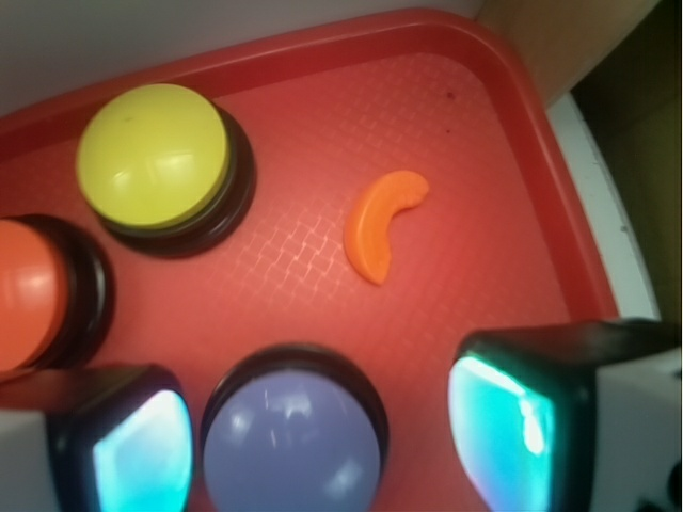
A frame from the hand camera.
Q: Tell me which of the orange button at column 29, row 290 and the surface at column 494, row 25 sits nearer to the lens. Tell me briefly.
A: Looks like the orange button at column 29, row 290.
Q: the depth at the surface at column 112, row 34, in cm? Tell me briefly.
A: About 16.2 cm.
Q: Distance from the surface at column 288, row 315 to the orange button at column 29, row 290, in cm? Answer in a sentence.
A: They're about 11.6 cm apart.
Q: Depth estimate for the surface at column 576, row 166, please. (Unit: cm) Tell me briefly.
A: Depth: 20.1 cm.
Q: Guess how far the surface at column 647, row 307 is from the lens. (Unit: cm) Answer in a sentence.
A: It's 19.0 cm away.
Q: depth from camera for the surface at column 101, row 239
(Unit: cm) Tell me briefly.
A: Depth: 18.0 cm.
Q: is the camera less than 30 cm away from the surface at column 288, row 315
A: Yes
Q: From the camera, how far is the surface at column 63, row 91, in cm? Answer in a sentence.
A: I'd say 18.1 cm.
